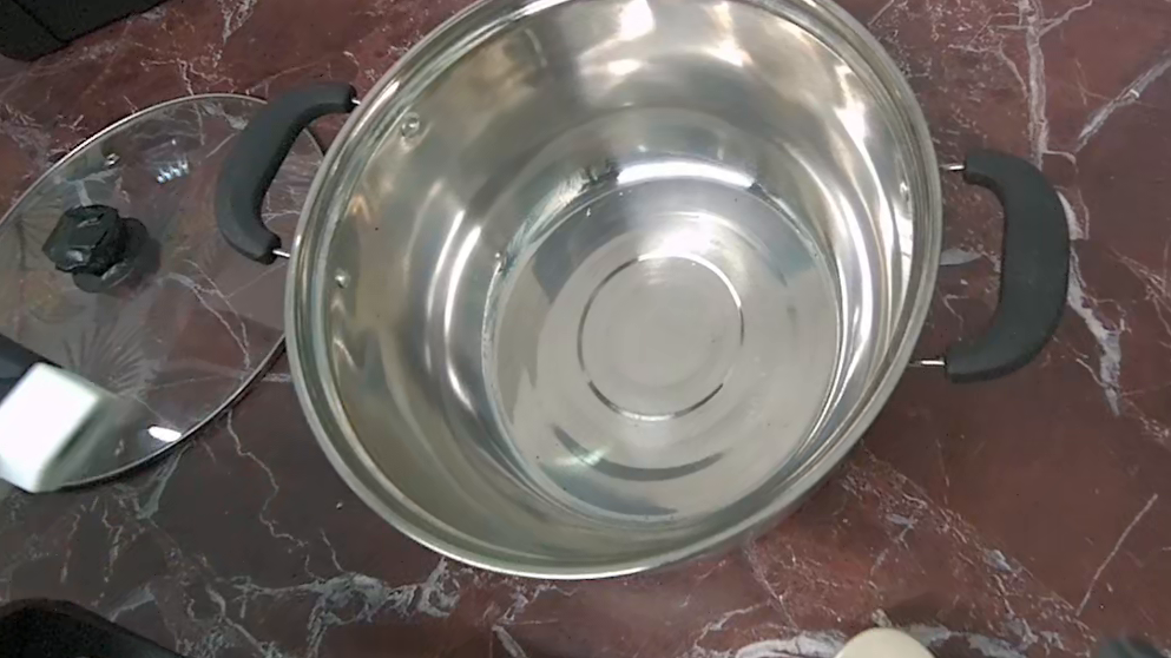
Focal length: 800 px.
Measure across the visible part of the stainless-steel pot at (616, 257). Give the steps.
Physical span ~ 25.2 cm
Edge pixels: (304, 408), (925, 126)
Apparent span = sqrt((925 - 304)**2 + (408 - 126)**2) = 682 px
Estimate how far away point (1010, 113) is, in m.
0.444
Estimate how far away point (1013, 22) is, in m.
0.473
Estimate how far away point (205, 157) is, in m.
0.523
